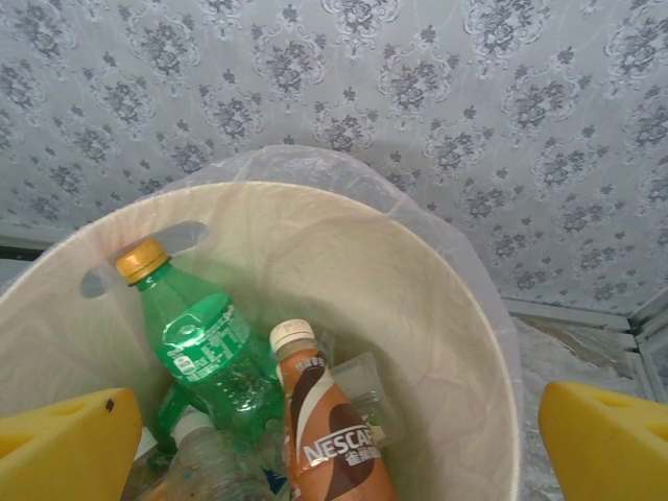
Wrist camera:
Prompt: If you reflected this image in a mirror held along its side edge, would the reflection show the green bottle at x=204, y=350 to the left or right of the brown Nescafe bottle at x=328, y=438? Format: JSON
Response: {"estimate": "right"}

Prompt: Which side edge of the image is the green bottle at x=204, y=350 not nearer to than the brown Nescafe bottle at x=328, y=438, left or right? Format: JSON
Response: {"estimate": "right"}

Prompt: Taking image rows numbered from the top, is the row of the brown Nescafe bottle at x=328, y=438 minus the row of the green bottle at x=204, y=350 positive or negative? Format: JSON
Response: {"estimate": "positive"}

